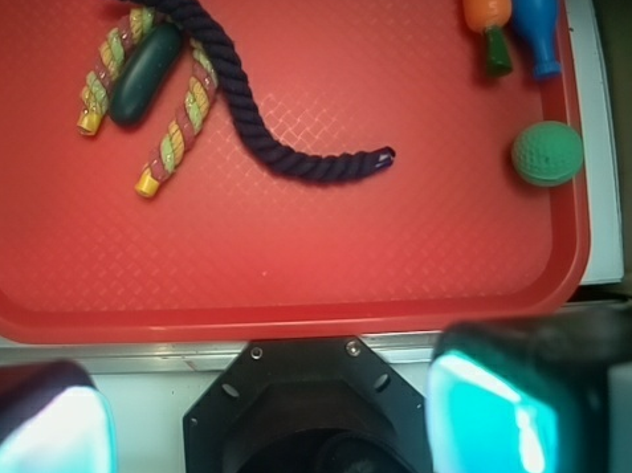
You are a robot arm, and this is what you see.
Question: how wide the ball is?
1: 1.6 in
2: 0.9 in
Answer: 1

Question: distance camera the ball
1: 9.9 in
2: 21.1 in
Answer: 1

